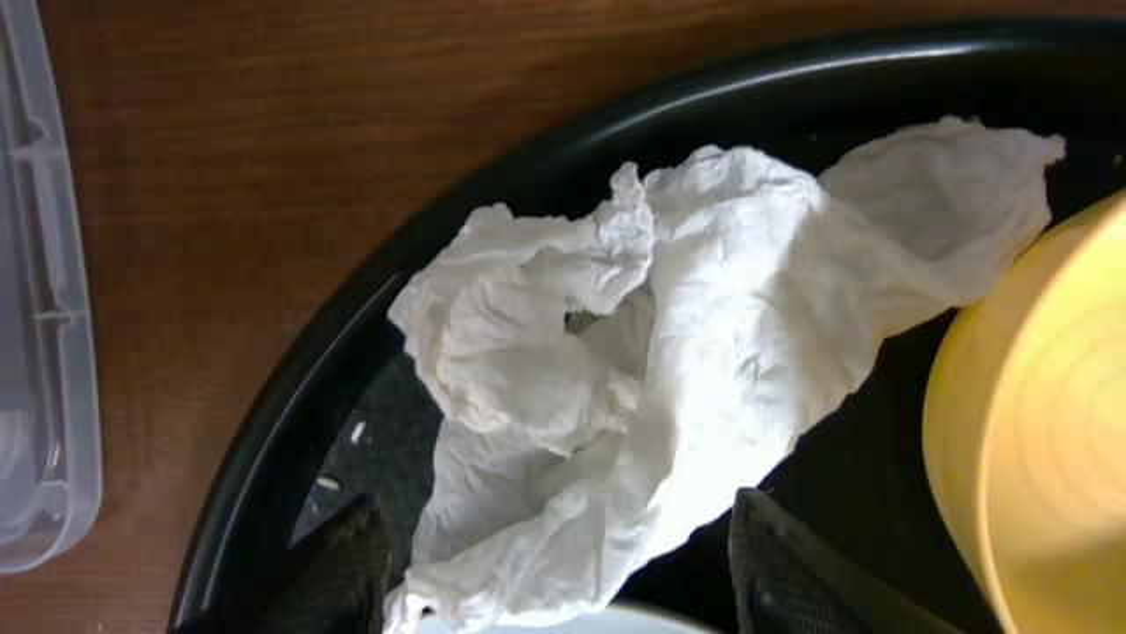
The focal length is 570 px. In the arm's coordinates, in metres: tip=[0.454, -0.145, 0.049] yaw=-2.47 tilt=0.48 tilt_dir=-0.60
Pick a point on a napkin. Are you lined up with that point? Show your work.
Napkin: at (687, 370)
Where the gripper would land: (576, 483)
Gap right in the image ~ 0.021 m
Gap up in the image ~ 0.024 m
Image right, in the arm's axes = (cos(yaw), sin(yaw)) = (cos(-2.47), sin(-2.47)) = (-0.783, -0.622)
Image up, in the arm's axes = (-sin(yaw), cos(yaw)) = (0.622, -0.783)
Move = gap right * image right + gap up * image up = 0.021 * (-0.783, -0.622) + 0.024 * (0.622, -0.783) = (-0.002, -0.032) m
Goal = tip + move = (0.454, -0.145) + (-0.002, -0.032) = (0.452, -0.177) m
Distance to move = sqrt((-0.002)**2 + (-0.032)**2) = 0.032 m
Lined up (within 0.02 m)? 0.032 >= 0.02, so no
